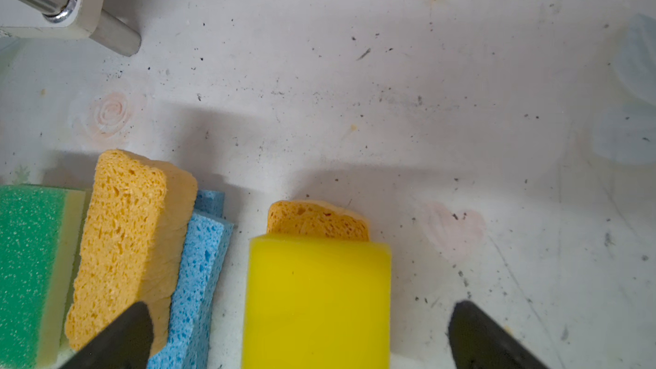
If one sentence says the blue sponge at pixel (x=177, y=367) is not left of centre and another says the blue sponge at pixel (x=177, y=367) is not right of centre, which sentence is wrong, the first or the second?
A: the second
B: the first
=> B
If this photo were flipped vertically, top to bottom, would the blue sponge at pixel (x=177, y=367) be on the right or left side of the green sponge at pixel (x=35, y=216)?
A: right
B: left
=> A
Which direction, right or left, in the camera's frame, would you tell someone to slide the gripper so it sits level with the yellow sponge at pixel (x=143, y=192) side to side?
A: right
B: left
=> B
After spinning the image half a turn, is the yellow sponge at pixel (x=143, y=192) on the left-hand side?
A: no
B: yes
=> A
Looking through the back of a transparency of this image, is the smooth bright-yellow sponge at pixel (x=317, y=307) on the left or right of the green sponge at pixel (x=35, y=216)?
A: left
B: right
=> A
